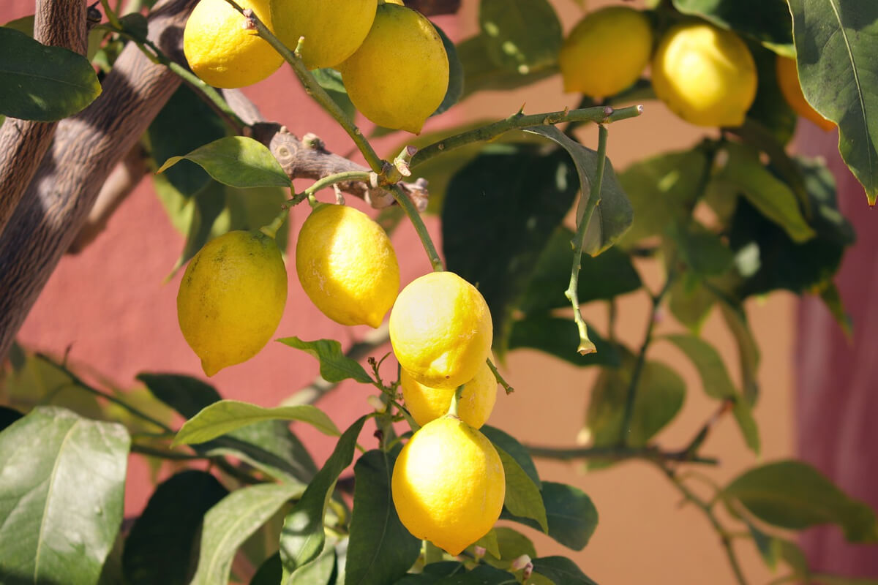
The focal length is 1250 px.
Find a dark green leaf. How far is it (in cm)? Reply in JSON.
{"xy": [315, 504], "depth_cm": 71.6}
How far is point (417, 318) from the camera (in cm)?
63.2
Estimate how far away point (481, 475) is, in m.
0.65
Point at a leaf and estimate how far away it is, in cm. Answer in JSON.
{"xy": [246, 416], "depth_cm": 76.4}
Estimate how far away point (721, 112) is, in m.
1.00
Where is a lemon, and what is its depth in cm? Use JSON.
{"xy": [231, 298], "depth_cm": 65.9}
